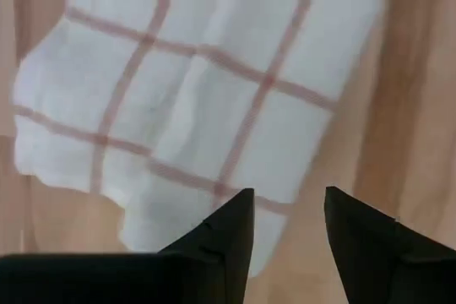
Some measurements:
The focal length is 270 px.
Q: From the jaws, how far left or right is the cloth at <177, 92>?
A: Left 67 mm
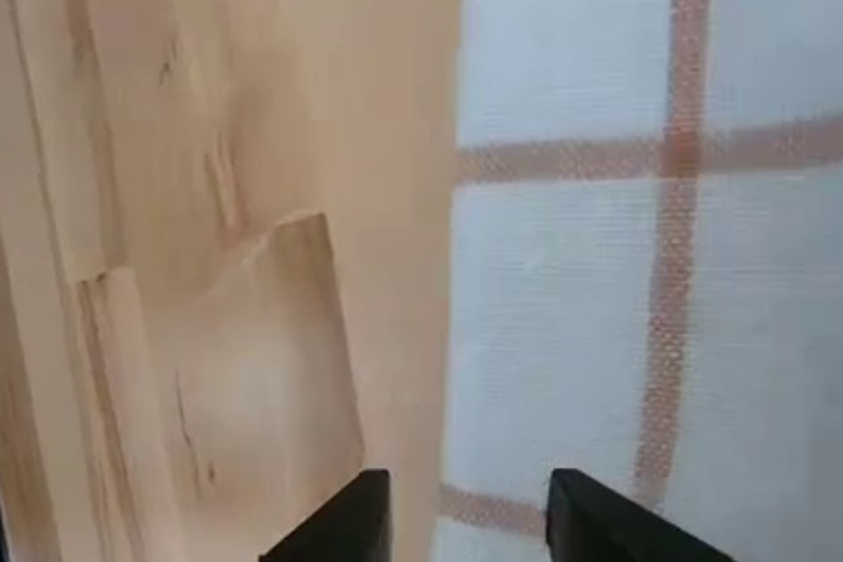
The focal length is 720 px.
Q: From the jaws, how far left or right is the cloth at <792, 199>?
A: Right 53 mm
